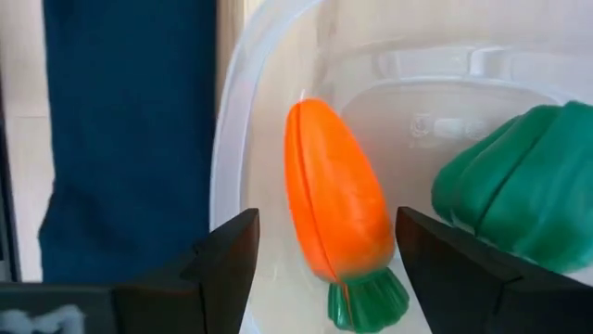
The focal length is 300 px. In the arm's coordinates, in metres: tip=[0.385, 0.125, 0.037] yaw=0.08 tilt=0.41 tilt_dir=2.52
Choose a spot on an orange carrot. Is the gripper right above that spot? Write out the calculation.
Orange carrot: at (334, 194)
Where the gripper would land: (326, 219)
Error right in the picture: about 0.004 m
Error up in the picture: about 0.011 m
Picture right, in the arm's axes = (cos(yaw), sin(yaw)) = (cos(0.08), sin(0.08)) = (0.997, 0.080)
Picture up, in the arm's axes = (-sin(yaw), cos(yaw)) = (-0.080, 0.997)
Move = error right * picture right + error up * picture up = 0.004 * (0.997, 0.080) + 0.011 * (-0.080, 0.997) = (0.003, 0.011) m
New position = tip + move = (0.385, 0.125) + (0.003, 0.011) = (0.388, 0.136) m
Length of the move = sqrt(0.003^2 + 0.011^2) = 0.011 m
Lined up (within 0.02 m)? 0.011 < 0.02, so yes
